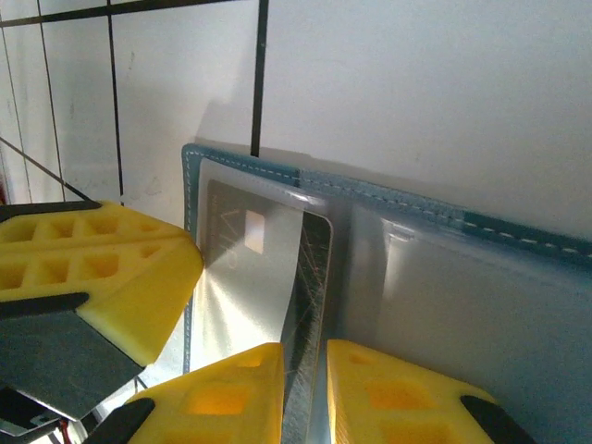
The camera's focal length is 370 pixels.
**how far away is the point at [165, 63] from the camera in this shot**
Depth: 135 millimeters.

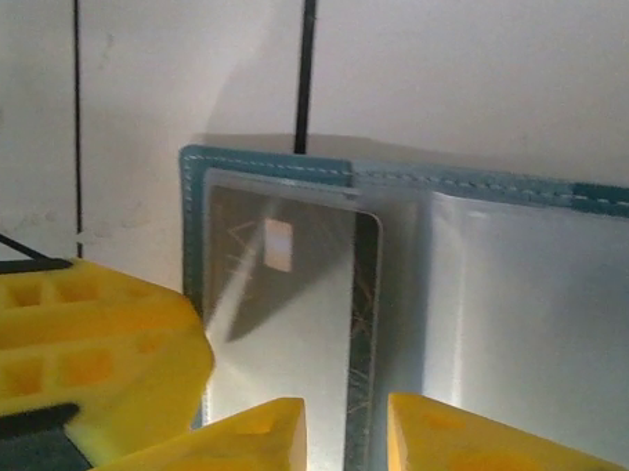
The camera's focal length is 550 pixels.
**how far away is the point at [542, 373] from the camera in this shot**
Depth: 90 millimeters.

